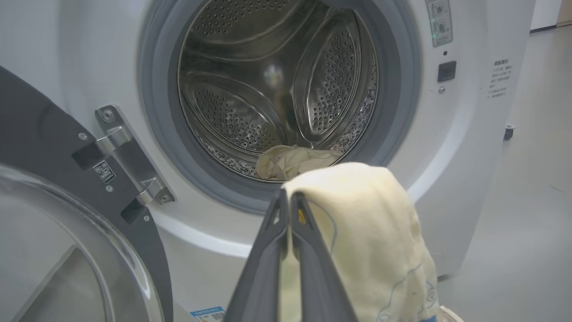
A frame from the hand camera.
Guess how far the spot at 164,170 is from the lens. Use mm. Reply in plain English.
It's 279 mm away.
What's the camera's distance to the spot at 447,297, in mm? Reply in plain English.
About 479 mm.
How far are the spot at 164,170 and the spot at 447,297 from each other, in mm? Reply in plain English.
About 632 mm apart.
